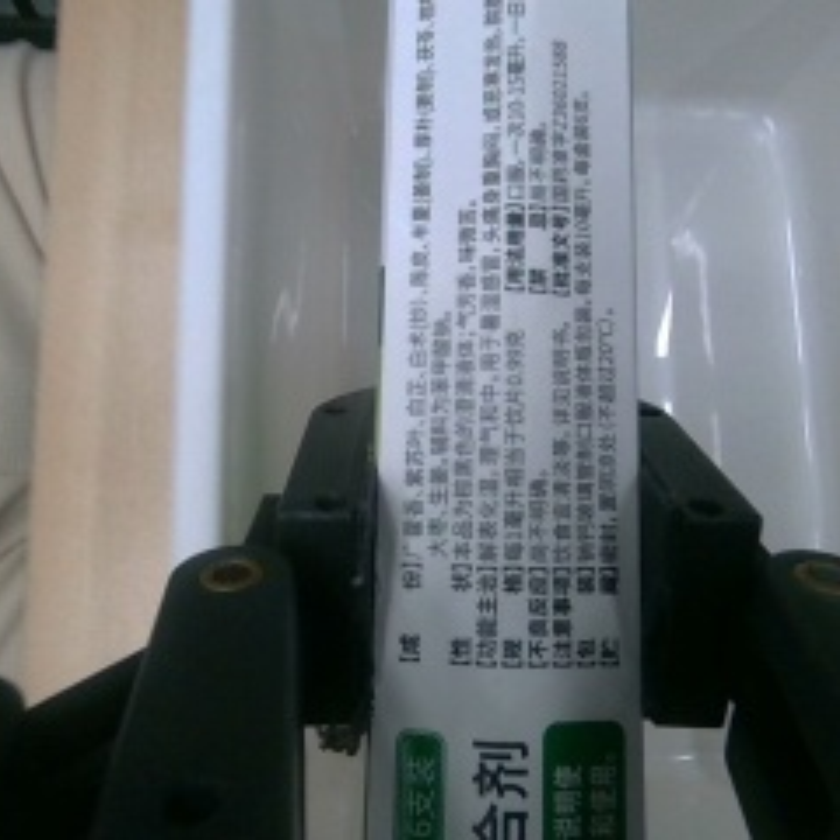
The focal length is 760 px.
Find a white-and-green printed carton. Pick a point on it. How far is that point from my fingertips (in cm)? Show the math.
Where the fingertips would meet: at (468, 477), depth ≈ 11.2 cm
White-and-green printed carton: at (509, 351), depth ≈ 8.7 cm
Ahead = object depth - fingertip depth = 8.7 - 11.2 = -2.5 cm
Right of the fingertips ≈ 0.3 cm
Down from the fingertips ≈ -1.6 cm
Straight-line distance = √(ahead² + right² + down²) = √((-2.5)² + 0.3² + (-1.6)²) = 3.0 cm
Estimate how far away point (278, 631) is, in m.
0.066
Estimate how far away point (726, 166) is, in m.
0.259
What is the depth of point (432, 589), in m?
0.081
